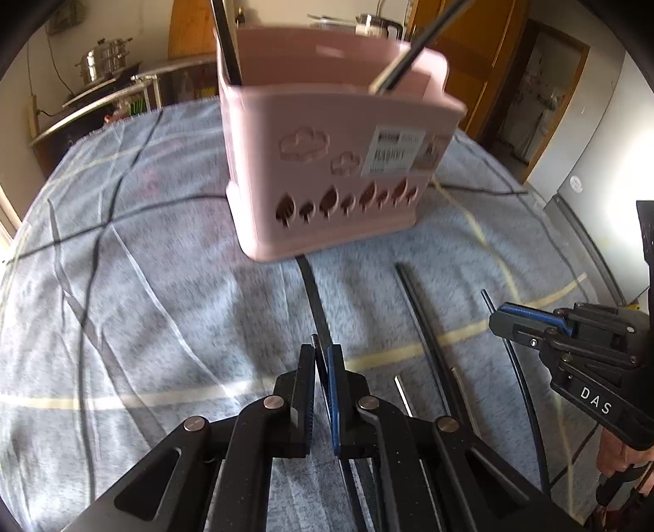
the spot at <446, 385> depth value - 12.9 cm
the spot at <446, 287> depth value - 17.2 cm
camera range gap the spot at <143, 311> over the spot at <124, 421> - 4.0 cm
